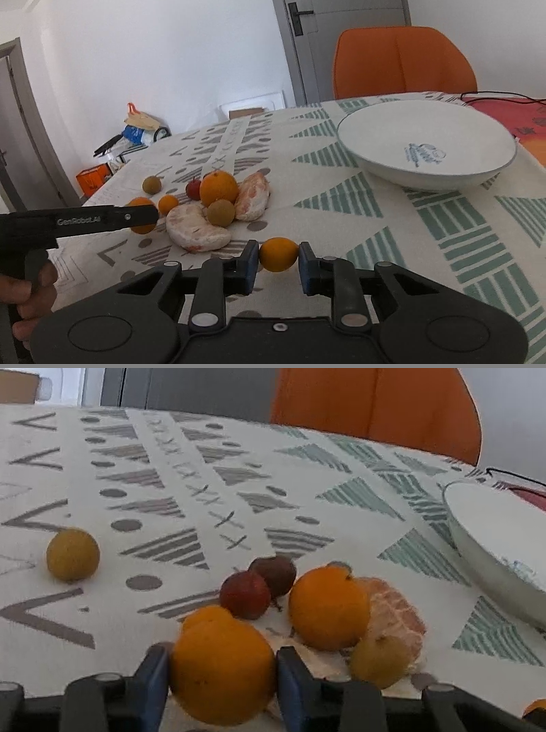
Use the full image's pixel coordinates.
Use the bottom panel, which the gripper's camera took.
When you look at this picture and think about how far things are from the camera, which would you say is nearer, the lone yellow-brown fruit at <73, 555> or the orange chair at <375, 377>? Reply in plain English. Comparing the lone yellow-brown fruit at <73, 555> and the orange chair at <375, 377>, the smaller distance from the camera belongs to the lone yellow-brown fruit.
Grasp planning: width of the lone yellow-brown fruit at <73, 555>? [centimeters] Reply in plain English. The lone yellow-brown fruit at <73, 555> is roughly 3 centimeters across.
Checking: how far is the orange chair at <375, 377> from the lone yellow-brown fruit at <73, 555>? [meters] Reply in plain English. A string stretched from the orange chair at <375, 377> to the lone yellow-brown fruit at <73, 555> would measure 0.76 meters.
